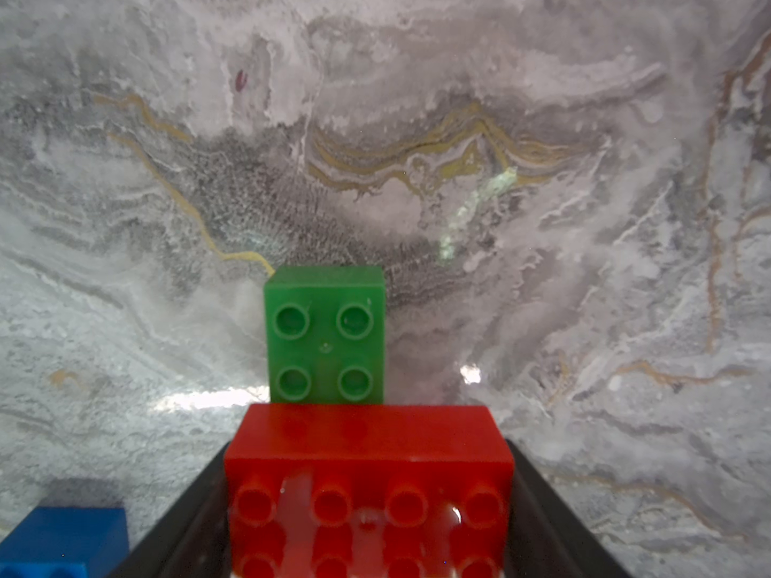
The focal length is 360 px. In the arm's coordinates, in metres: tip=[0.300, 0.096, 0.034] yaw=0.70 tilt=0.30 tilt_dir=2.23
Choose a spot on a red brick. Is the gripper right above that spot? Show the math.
Red brick: pixel (369, 502)
Spot straight below the gripper: (366, 460)
Error right in the image ≈ 0.000 m
Error up in the image ≈ 0.004 m
Image right, in the arm's axes = (cos(yaw), sin(yaw)) = (cos(0.70), sin(0.70)) = (0.765, 0.644)
Image up, in the arm's axes = (-sin(yaw), cos(yaw)) = (-0.644, 0.765)
Move = error right · image right + error up · image up = 0.000 · (0.765, 0.644) + 0.004 · (-0.644, 0.765) = (-0.003, 0.003) m
Goal = tip + move = (0.300, 0.096) + (-0.003, 0.003) = (0.297, 0.099) m
Distance to move = √((-0.003)² + 0.003²) = 0.004 m
Lined up (within 0.02 m)? 0.004 < 0.02, so yes
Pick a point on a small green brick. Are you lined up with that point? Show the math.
Small green brick: pixel (325, 334)
Spot straight below the gripper: (366, 460)
Error right in the image ≈ -0.011 m
Error up in the image ≈ 0.032 m
Image right, in the arm's axes = (cos(yaw), sin(yaw)) = (cos(0.70), sin(0.70)) = (0.765, 0.644)
Image up, in the arm's axes = (-sin(yaw), cos(yaw)) = (-0.644, 0.765)
Move = error right · image right + error up · image up = -0.011 · (0.765, 0.644) + 0.032 · (-0.644, 0.765) = (-0.029, 0.017) m
Goal = tip + move = (0.300, 0.096) + (-0.029, 0.017) = (0.271, 0.113) m
Distance to move = √((-0.029)² + 0.017²) = 0.034 m
Lined up (within 0.02 m)? 0.034 ≥ 0.02, so no
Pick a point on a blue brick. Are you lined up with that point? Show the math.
Blue brick: pixel (56, 544)
Spot straight below the gripper: (366, 460)
Error right in the image ≈ -0.099 m
Error up in the image ≈ -0.040 m
Image right, in the arm's axes = (cos(yaw), sin(yaw)) = (cos(0.70), sin(0.70)) = (0.765, 0.644)
Image up, in the arm's axes = (-sin(yaw), cos(yaw)) = (-0.644, 0.765)
Move = error right · image right + error up · image up = -0.099 · (0.765, 0.644) + (-0.040) · (-0.644, 0.765) = (-0.050, -0.094) m
Goal = tip + move = (0.300, 0.096) + (-0.050, -0.094) = (0.250, 0.002) m
Distance to move = √((-0.050)² + (-0.094)²) = 0.106 m
Lined up (within 0.02 m)? 0.106 ≥ 0.02, so no
